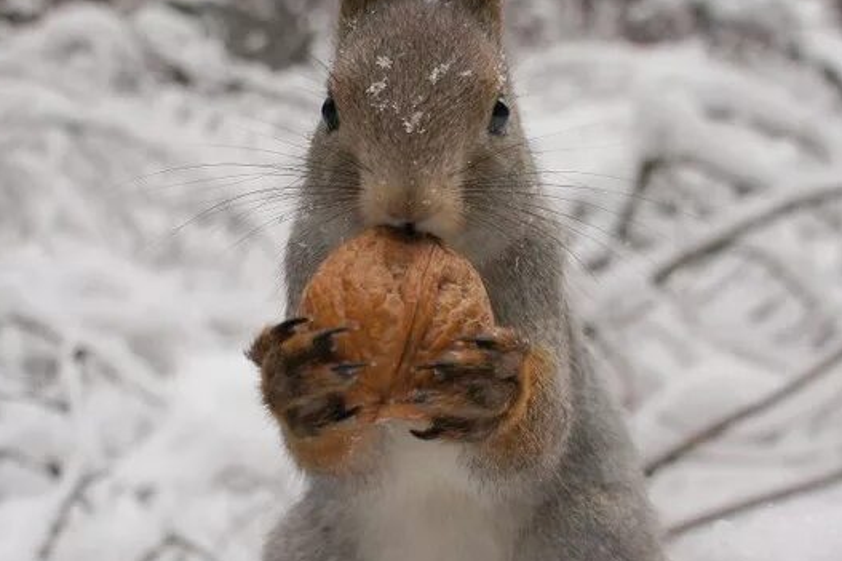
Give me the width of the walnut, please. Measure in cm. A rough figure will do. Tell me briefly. About 4 centimetres.
